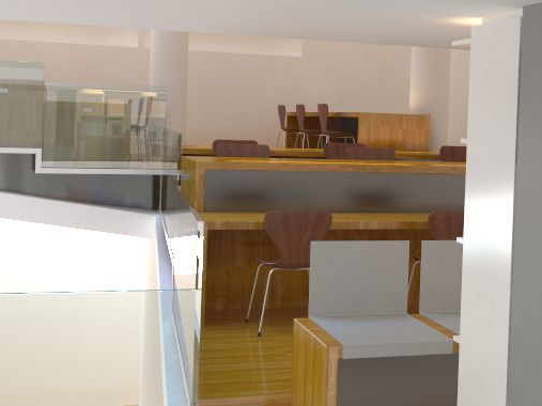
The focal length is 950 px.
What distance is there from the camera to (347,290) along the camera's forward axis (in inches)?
166

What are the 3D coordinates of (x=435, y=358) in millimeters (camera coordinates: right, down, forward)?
(747, 705, 4301)

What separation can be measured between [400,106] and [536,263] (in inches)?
431

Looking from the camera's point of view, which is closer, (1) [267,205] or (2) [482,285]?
(2) [482,285]

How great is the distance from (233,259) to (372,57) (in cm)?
776

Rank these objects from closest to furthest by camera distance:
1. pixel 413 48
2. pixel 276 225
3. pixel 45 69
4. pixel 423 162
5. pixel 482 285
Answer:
pixel 482 285 < pixel 276 225 < pixel 423 162 < pixel 413 48 < pixel 45 69

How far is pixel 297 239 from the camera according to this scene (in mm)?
5318

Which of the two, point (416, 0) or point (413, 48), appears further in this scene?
point (413, 48)

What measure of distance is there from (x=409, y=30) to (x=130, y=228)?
5.85 m

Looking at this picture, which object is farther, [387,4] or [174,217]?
[174,217]

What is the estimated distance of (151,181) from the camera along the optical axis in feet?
30.4

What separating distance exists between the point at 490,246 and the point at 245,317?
308 cm

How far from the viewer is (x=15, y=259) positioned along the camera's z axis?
12.6 meters

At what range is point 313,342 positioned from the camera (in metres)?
3.84

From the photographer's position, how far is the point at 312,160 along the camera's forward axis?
657cm

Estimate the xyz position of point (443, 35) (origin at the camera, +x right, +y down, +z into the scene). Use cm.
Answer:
(67, -66, 366)

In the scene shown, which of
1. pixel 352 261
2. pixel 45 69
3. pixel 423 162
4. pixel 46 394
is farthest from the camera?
pixel 45 69

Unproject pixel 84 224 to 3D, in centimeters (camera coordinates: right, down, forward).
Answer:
(-167, 19, 887)

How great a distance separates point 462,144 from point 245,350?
871 centimetres

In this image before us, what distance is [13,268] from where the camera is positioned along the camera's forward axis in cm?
1257

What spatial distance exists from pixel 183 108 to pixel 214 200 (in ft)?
16.5

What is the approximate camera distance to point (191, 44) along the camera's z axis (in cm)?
1287

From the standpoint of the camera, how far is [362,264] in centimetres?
421
